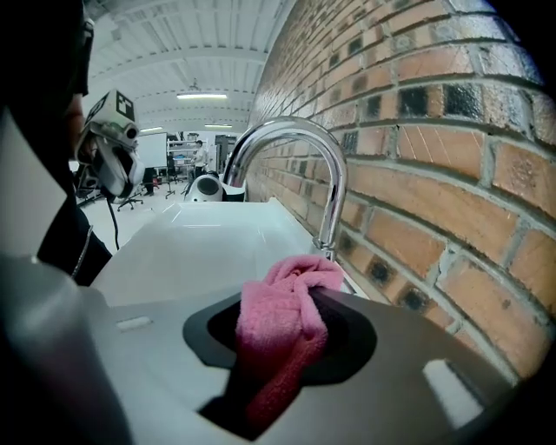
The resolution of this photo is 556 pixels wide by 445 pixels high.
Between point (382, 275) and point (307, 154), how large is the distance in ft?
1.148

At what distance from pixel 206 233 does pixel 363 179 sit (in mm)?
468

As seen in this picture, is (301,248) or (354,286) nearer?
(354,286)

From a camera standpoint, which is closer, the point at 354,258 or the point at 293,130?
the point at 293,130

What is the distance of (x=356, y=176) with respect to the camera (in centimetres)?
20.5

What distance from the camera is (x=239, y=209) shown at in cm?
57.5

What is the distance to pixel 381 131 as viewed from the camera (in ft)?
0.476

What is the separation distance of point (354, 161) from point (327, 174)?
0.270ft

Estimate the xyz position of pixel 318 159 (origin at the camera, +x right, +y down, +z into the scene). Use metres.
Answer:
(0.100, -0.156, 0.313)

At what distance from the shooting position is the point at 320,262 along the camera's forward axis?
0.322 feet

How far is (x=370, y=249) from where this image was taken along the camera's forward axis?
0.180 metres

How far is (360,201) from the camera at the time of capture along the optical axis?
7.86 inches

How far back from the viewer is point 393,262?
141 millimetres

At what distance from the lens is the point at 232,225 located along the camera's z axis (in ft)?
1.560

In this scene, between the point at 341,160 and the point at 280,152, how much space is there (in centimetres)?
54.8

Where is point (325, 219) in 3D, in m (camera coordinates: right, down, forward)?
(0.064, -0.001, 0.177)

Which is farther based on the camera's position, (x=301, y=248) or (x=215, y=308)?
(x=301, y=248)
